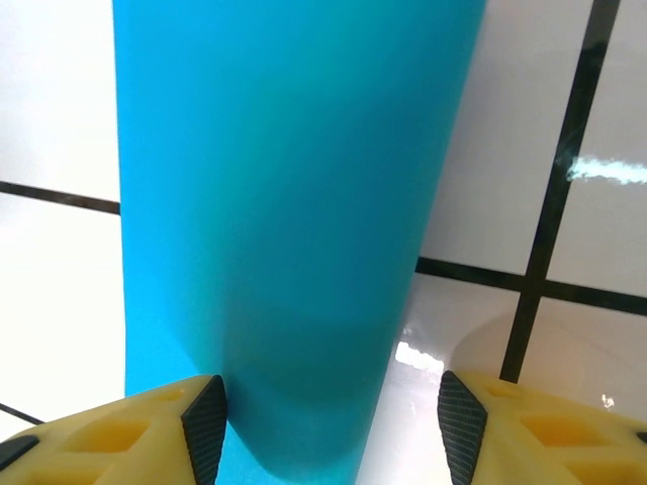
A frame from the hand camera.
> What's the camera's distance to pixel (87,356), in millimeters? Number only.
142
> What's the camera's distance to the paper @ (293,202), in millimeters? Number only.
89
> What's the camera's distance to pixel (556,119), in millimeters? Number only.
73
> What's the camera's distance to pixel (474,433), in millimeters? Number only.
72
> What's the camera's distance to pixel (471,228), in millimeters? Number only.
84
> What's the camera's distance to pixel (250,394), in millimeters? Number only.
108
